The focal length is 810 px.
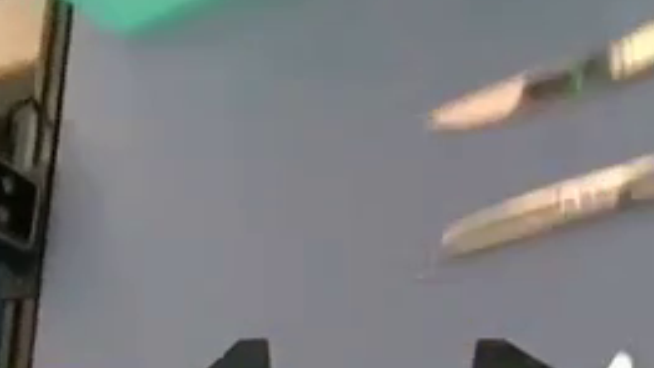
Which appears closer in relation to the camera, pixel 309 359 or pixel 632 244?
pixel 632 244

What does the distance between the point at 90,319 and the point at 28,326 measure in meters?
0.037

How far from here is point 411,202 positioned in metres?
0.361

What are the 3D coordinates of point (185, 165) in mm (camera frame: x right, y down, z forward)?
(-74, -9, 423)

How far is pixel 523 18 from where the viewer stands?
0.387 m

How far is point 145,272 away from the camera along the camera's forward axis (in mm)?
399

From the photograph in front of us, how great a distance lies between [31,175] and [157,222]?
3.82 inches

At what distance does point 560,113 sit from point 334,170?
0.104 metres

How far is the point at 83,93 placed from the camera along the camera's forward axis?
481mm

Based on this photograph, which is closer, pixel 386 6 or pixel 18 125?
pixel 386 6

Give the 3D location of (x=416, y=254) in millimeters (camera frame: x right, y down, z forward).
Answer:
(38, 31, 348)

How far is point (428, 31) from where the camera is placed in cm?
40.4

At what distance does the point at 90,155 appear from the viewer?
0.455 m

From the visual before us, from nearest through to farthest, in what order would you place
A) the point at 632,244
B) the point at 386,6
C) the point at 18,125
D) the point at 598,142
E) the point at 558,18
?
1. the point at 632,244
2. the point at 598,142
3. the point at 558,18
4. the point at 386,6
5. the point at 18,125

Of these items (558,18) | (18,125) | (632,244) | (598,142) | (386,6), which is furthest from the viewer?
(18,125)

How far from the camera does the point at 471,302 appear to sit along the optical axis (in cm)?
32.8

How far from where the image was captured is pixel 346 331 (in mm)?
342

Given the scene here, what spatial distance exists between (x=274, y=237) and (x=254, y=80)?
96mm

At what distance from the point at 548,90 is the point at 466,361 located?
12.6cm

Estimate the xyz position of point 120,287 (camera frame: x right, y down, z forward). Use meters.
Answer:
(-0.103, 0.052, 0.400)

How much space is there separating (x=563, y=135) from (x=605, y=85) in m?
0.029

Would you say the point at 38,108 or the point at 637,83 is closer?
the point at 637,83

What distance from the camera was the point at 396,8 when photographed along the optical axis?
419 mm
